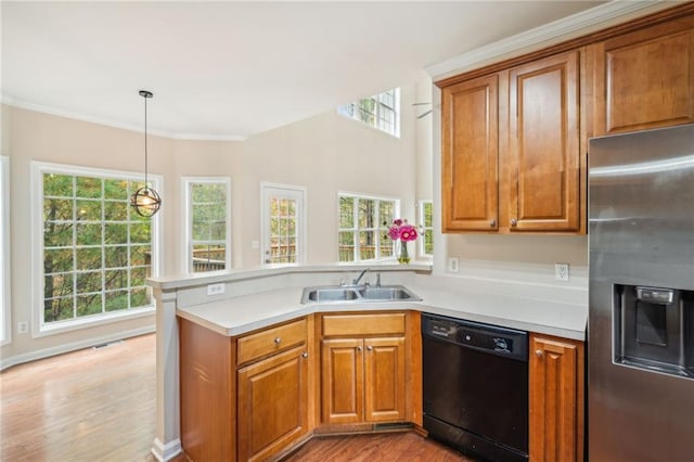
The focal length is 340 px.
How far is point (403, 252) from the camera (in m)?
2.818
